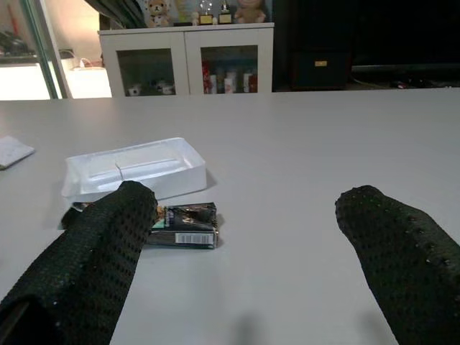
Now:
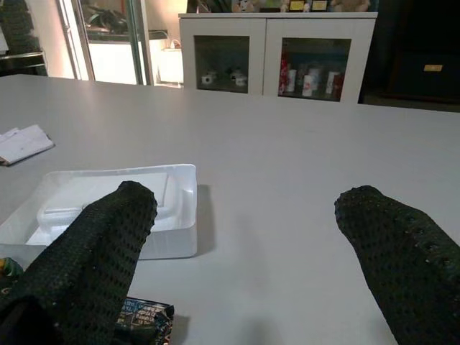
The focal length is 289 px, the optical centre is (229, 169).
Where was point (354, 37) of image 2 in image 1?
[259, 43]
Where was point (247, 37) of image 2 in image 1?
[168, 49]
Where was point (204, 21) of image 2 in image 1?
[125, 37]
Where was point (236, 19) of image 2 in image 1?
[155, 34]
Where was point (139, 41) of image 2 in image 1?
[49, 61]
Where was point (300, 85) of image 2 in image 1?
[221, 88]
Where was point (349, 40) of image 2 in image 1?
[256, 46]
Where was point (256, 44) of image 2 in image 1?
[177, 55]
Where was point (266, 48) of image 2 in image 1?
[186, 58]
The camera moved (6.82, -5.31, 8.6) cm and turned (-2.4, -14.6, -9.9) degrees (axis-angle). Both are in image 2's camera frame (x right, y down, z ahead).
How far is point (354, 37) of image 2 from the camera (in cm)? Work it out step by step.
Match in image 1: (259, 43)
Lens distortion: small
With the camera's turn undone = (259, 43) rotated by (2.4, 14.6, 9.9) degrees = (363, 33)
Disparity in x = 363 - 354 = 9 px, too small to triangulate
Depth by eye ≈ 88.5 cm
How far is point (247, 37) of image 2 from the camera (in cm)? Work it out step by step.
Match in image 1: (168, 49)
Lens distortion: small
With the camera's turn undone = (168, 49) rotated by (2.4, 14.6, 9.9) degrees = (264, 34)
Disparity in x = 264 - 247 = 17 px
Pixels from centre = 264 - 229 = 35 px
Depth = (focal length · move right - pixels from centre · move ahead) / disparity = (289 · 6.82 - 35 · 8.6) / 17 = (1970.98 - 301) / 17 = 1669.98 / 17 = 98.2 cm
